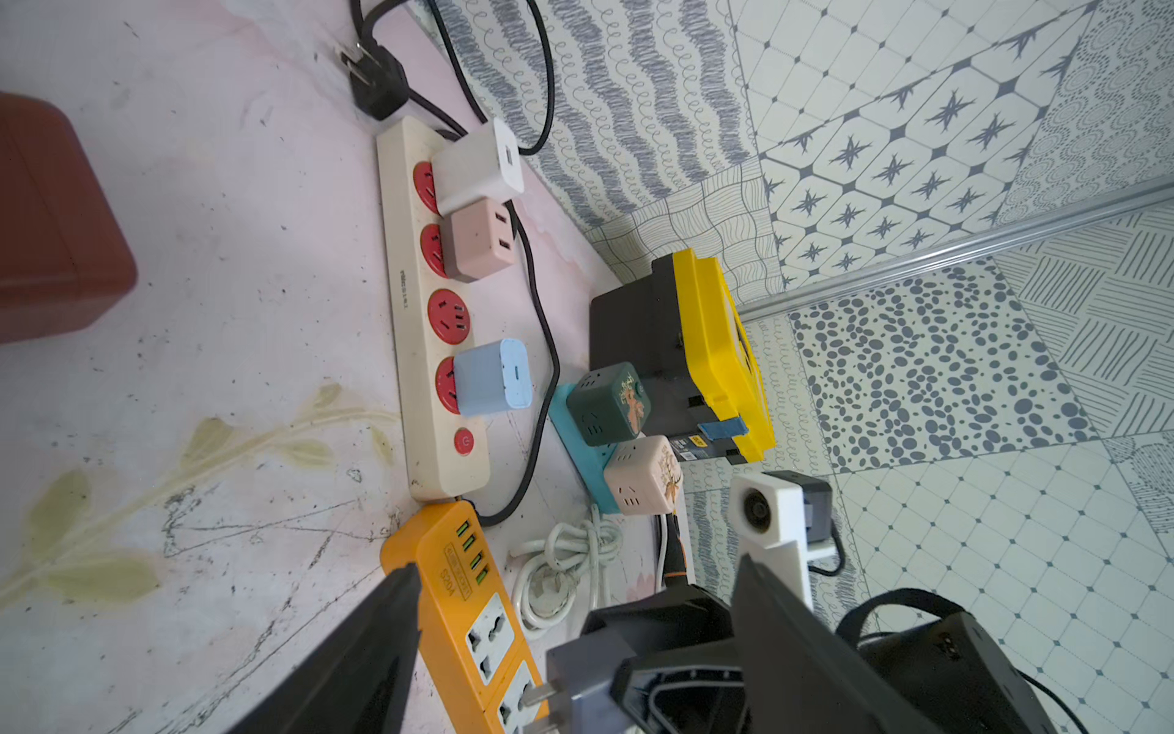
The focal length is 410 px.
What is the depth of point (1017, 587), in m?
0.577
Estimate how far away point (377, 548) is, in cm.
23.5
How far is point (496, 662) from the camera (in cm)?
25.2
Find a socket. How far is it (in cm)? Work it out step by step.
Position in the image: (446, 472)
Opposite edges: (412, 117), (451, 497)
Span in pixels = sqrt((451 - 412)^2 + (497 - 117)^2) = 382 px
Real span ≈ 24.9 cm
Depth = focal length * real span / span in pixels = 410 * 24.9 / 382 = 26.7 cm
